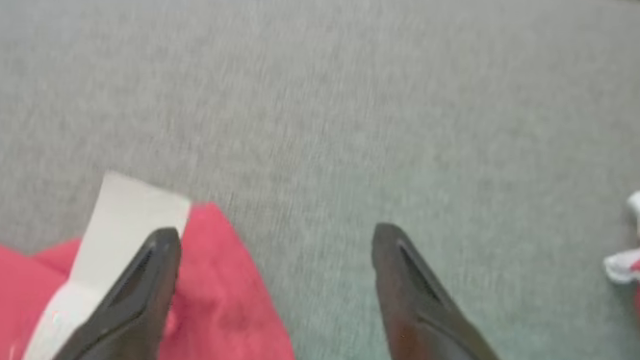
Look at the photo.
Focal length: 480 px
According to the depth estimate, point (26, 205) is 15.2 cm from the camera.
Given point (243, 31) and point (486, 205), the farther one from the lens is point (243, 31).
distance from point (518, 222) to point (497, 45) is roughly 9.3 cm
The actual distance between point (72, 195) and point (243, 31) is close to 10.5 cm.
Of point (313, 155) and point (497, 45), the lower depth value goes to point (313, 155).
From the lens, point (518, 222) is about 16.6 cm away.
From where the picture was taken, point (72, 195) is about 15.6 cm away.
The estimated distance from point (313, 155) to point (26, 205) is 10.2 cm.
